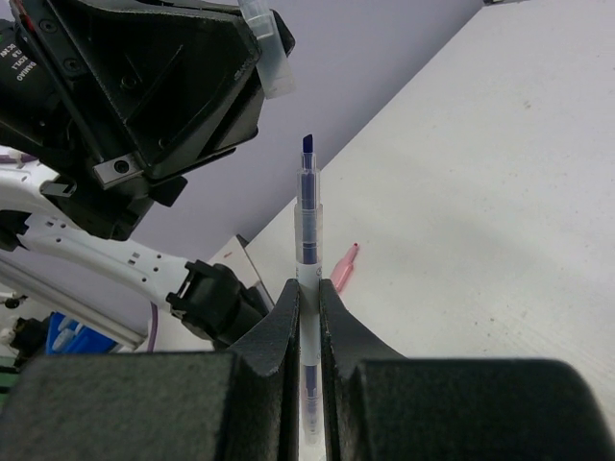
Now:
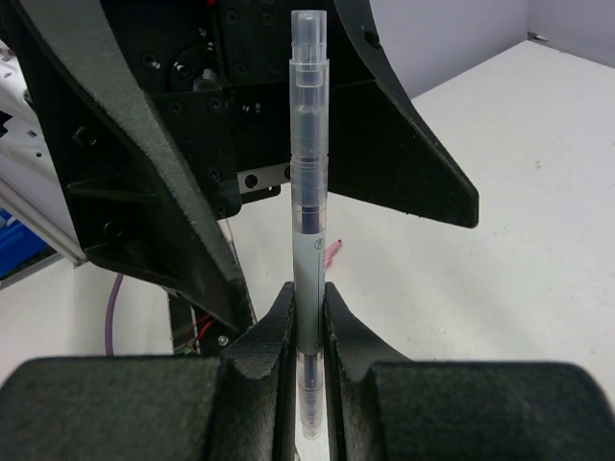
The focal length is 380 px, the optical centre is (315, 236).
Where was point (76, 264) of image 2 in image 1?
[134, 348]
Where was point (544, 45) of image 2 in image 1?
[502, 4]
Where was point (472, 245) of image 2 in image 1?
[483, 201]
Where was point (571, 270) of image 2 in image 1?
[592, 187]
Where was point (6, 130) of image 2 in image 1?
[26, 227]
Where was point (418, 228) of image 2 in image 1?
[427, 205]
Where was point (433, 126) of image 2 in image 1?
[418, 112]
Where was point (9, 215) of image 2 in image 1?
[76, 323]
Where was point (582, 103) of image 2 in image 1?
[554, 34]
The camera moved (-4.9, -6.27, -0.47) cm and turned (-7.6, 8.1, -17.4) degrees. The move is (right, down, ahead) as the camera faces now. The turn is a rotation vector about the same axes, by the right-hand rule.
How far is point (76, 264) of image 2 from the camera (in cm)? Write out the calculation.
Match in image 1: (134, 348)
Lens distortion: small
With the camera's turn undone = (134, 348) rotated by (7.6, -8.1, 17.4) degrees = (48, 232)
Shift in y = 232 - 264 = -32 px
Pixels from centre = 232 - 236 = -4 px
Depth = (focal length * move down - pixels from centre * move ahead) / shift = (380 * (-6.27) - (-4) * (-0.47)) / (-32) = (-2382.6 - 1.88) / (-32) = -2384.48 / (-32) = 74.5 cm
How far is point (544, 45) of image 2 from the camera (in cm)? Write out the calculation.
Match in image 1: (502, 4)
Lens distortion: small
With the camera's turn undone = (502, 4) rotated by (7.6, -8.1, 17.4) degrees = (519, 11)
Shift in y = 11 - 45 = -34 px
Pixels from centre = 11 - 236 = -225 px
Depth = (focal length * move down - pixels from centre * move ahead) / shift = (380 * (-6.27) - (-225) * (-0.47)) / (-34) = (-2382.6 - 105.75) / (-34) = -2488.35 / (-34) = 73.2 cm
